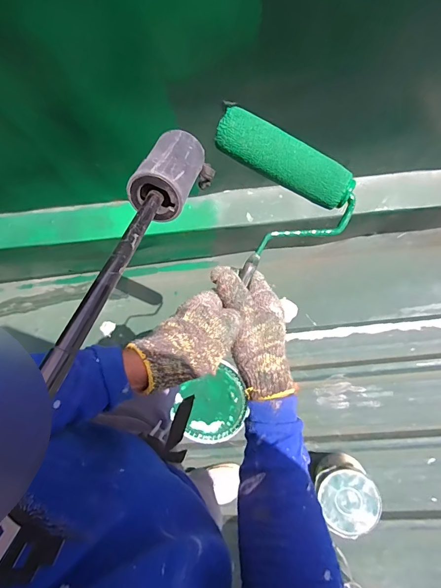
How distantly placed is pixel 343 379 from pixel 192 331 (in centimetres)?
113.1

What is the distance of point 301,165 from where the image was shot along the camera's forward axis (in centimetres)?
45.7

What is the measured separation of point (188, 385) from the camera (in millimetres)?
1396

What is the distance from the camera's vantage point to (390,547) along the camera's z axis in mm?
1207

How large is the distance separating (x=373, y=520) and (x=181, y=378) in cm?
102.6

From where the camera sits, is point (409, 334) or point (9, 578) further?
point (409, 334)

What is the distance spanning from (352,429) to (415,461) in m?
0.224

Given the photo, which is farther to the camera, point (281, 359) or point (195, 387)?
point (195, 387)

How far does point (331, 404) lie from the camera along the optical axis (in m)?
1.326

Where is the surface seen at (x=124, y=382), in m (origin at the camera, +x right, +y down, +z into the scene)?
(-0.087, 0.080, 0.328)

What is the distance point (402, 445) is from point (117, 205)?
4.113 ft

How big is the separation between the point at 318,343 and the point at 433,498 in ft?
2.047

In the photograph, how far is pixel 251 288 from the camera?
0.435 m

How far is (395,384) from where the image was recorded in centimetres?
129.2

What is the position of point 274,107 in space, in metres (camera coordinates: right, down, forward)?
(0.131, -0.450, 0.878)

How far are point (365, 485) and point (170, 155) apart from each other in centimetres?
116.1

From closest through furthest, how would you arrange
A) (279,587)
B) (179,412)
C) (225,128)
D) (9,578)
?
(9,578)
(279,587)
(225,128)
(179,412)

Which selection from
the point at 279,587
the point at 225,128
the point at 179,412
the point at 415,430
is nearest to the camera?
the point at 279,587

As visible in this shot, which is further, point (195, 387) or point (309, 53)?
point (195, 387)

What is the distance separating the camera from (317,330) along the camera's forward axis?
1.362 m

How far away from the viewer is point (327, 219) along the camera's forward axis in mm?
1127

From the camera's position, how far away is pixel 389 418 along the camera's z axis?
1.273m

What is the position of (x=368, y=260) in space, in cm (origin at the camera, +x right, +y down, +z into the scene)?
(55.1, -12.6, 135.5)
